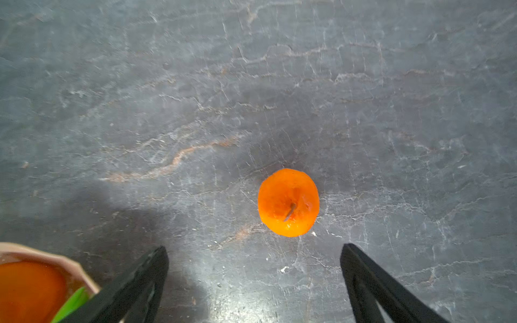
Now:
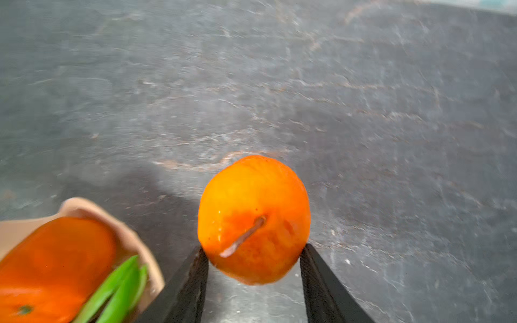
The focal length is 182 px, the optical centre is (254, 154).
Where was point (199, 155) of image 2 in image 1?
[148, 160]
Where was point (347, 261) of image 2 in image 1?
[314, 233]
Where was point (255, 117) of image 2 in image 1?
[201, 107]
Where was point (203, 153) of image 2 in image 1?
[151, 158]
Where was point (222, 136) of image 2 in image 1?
[169, 134]
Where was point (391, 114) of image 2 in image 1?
[338, 76]
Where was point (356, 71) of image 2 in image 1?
[298, 37]
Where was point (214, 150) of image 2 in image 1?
[163, 151]
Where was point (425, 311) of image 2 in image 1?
[389, 261]
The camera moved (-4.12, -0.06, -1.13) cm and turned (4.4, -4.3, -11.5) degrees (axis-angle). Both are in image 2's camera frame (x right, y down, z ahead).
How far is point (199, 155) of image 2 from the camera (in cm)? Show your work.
Match in image 1: (148, 160)
Lens distortion: small
Corrected for the turn = (148, 160) rotated by (-4.4, 4.3, 11.5) degrees = (165, 154)
Disparity in x = 165 - 199 = -34 px
Pixels from centre = 165 - 254 = -89 px
Depth = (focal length * move right - pixels from centre * move ahead) / disparity = (182 * (-4.12) - (-89) * (-1.13)) / (-34) = (-749.84 - 100.57) / (-34) = -850.41 / (-34) = 25.0 cm
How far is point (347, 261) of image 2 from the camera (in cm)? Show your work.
Match in image 1: (314, 233)
Lens distortion: small, but non-square pixels can throw off triangulation
Estimated depth ≈ 19.6 cm
